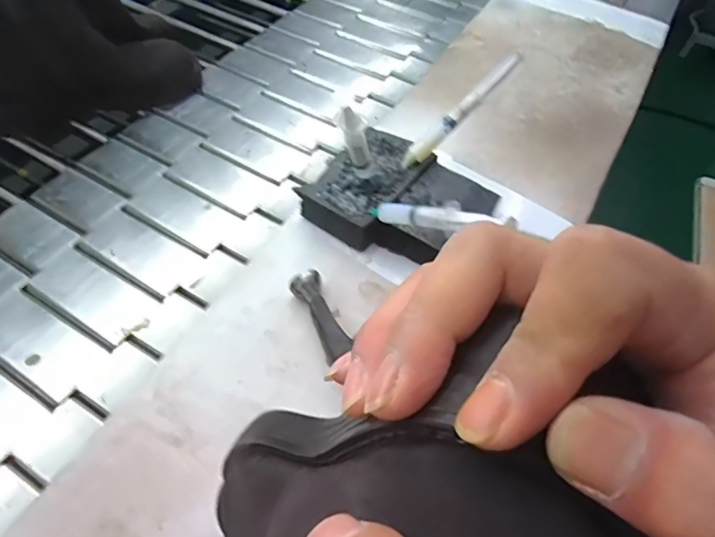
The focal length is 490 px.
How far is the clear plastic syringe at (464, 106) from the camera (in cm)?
46.9
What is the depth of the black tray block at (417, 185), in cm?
48.5
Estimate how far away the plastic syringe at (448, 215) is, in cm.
38.6
